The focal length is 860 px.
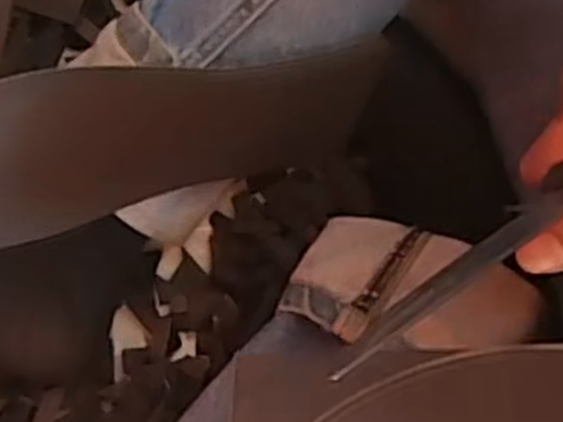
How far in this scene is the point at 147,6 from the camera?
42.6 cm

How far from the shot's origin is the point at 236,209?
19.67 inches

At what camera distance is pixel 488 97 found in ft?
1.491

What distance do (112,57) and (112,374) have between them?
0.163 m

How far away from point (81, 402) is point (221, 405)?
8.7 centimetres

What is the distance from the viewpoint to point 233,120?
1.351 feet

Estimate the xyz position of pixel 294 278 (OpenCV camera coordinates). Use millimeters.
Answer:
(5, 33, 429)

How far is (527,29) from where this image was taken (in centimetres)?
42.8

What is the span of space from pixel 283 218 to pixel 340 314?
76 mm

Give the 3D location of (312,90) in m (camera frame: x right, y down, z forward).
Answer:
(0.014, -0.059, 0.427)

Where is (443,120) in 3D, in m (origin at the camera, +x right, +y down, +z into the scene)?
(0.088, -0.051, 0.497)

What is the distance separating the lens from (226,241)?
0.470 m

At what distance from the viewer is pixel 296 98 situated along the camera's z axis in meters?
0.426

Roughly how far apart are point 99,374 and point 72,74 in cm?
17.1

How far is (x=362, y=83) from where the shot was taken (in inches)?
17.50

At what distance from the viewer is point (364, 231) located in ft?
1.461
